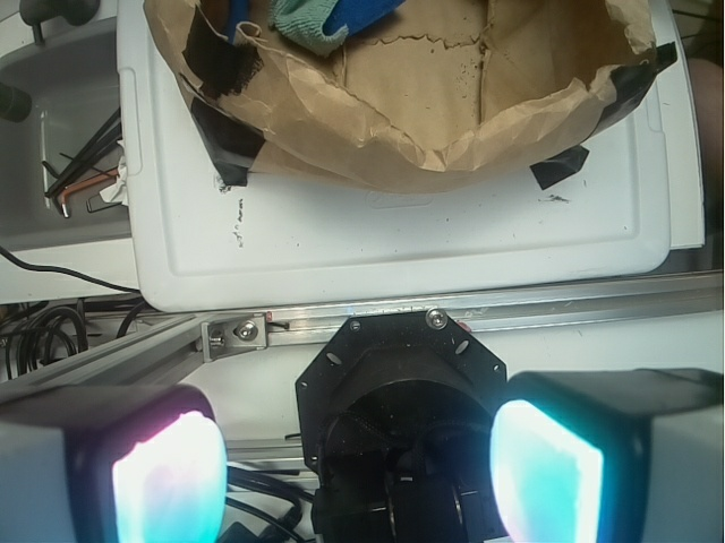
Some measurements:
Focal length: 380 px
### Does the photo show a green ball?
no

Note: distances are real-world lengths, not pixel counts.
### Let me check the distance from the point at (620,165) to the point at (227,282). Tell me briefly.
Estimated: 274 mm.

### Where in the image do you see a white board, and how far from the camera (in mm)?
(397,238), 244 mm

